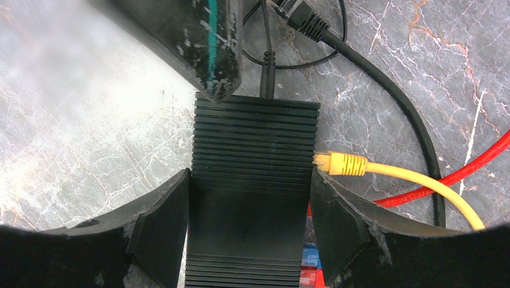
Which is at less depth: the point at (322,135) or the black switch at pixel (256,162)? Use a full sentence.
When the point at (322,135) and the black switch at pixel (256,162) are compared by distance to the camera, the closer is the black switch at pixel (256,162).
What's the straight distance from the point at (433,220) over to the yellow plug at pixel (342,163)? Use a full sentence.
A straight line from the point at (433,220) to the yellow plug at pixel (342,163) would be 82 millimetres long.
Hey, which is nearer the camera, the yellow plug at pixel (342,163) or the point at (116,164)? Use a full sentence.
Of the yellow plug at pixel (342,163) and the point at (116,164), the shallower in depth is the yellow plug at pixel (342,163).
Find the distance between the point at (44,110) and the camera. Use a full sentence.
The point at (44,110) appears at a camera distance of 172 millimetres.
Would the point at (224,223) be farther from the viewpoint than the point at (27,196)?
nope
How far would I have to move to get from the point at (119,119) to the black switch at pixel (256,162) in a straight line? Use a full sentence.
The point at (119,119) and the black switch at pixel (256,162) sit about 99 millimetres from each other.
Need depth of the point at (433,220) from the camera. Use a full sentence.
The range from the camera to the point at (433,220) is 172 millimetres.
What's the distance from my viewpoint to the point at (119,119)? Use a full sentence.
The distance from the camera to the point at (119,119) is 171 millimetres.
